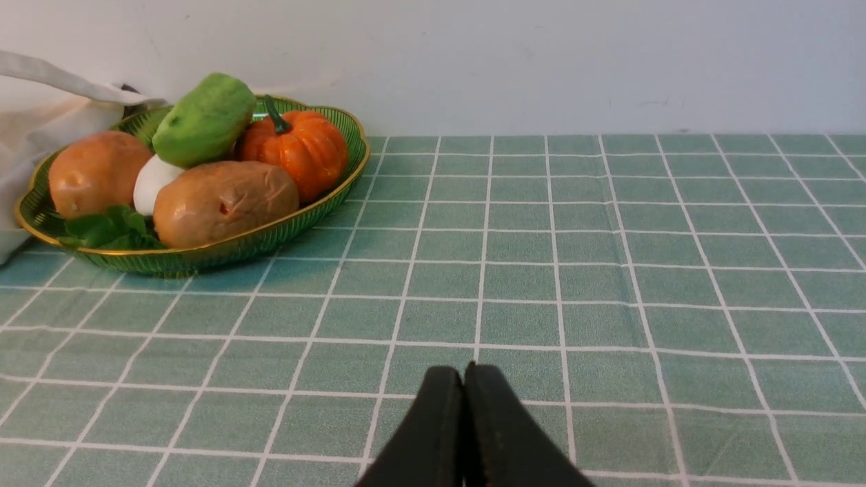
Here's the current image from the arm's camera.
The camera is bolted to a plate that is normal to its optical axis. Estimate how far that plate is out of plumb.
34°.
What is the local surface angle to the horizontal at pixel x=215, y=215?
63°.
